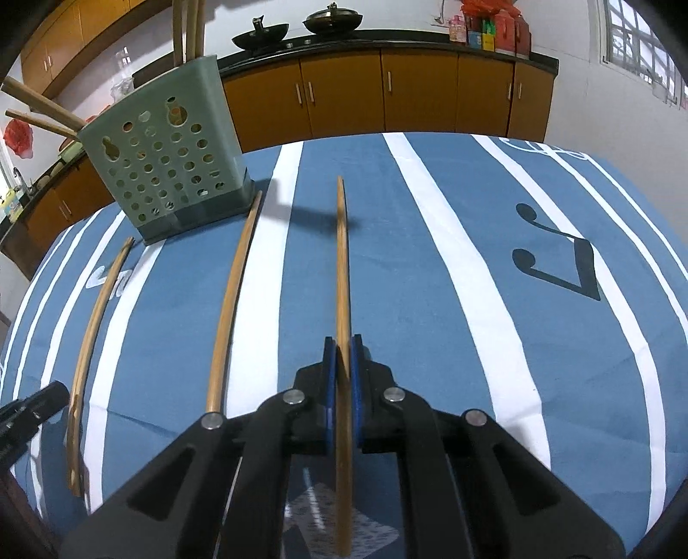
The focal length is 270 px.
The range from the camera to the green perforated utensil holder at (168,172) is 17.0cm.
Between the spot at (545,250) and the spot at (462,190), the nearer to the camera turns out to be the spot at (545,250).
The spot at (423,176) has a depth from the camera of 22.9cm.
